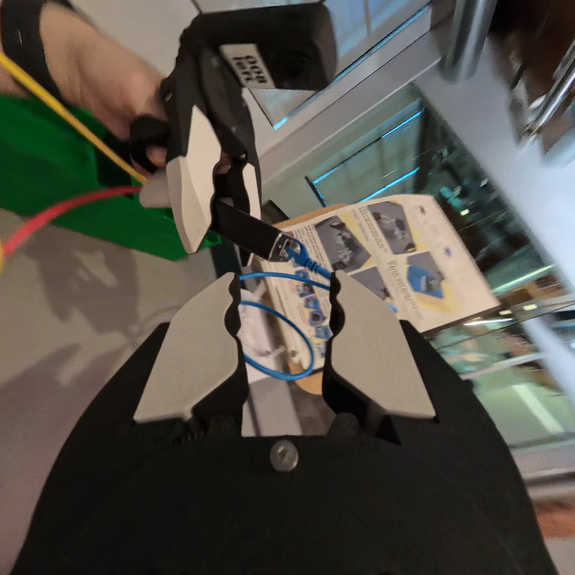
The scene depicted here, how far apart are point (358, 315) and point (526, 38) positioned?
4.147 metres

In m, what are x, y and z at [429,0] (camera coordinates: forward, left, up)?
(2.514, -1.484, 2.991)

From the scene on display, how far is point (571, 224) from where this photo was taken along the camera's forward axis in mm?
2052

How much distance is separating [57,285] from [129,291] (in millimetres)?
83

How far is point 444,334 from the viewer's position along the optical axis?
481.9cm

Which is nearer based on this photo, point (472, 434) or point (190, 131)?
point (472, 434)

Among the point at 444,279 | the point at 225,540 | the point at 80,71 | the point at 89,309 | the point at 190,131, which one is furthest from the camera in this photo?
the point at 444,279

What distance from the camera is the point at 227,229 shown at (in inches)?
6.29

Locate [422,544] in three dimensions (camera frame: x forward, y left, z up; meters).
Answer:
(0.039, -0.022, -0.042)

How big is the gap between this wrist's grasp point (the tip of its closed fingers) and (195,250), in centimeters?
6.0

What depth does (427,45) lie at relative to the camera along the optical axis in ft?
8.840

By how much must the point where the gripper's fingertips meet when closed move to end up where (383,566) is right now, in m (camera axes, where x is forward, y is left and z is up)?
(-0.108, -0.016, -0.050)

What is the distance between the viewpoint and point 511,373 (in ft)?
12.338

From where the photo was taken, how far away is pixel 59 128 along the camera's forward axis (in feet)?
1.182

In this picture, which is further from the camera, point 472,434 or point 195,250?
point 195,250

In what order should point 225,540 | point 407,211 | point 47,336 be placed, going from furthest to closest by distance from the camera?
point 407,211
point 47,336
point 225,540

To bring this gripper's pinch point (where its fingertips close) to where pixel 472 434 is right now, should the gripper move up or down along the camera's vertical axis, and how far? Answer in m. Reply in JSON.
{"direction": "down", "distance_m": 0.042}

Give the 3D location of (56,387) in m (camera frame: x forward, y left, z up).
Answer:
(0.236, 0.227, -0.098)

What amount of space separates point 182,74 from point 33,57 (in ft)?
0.396

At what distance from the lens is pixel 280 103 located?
2944 mm

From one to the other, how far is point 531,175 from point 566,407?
2.920 meters

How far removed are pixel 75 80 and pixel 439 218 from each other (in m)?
0.621

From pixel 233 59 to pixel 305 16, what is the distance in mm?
60

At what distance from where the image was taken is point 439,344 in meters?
4.808

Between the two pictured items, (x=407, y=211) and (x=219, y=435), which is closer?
(x=219, y=435)

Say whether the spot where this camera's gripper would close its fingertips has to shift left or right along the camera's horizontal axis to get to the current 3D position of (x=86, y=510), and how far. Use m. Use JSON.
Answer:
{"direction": "left", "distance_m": 0.037}

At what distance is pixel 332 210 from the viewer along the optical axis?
50.4 centimetres
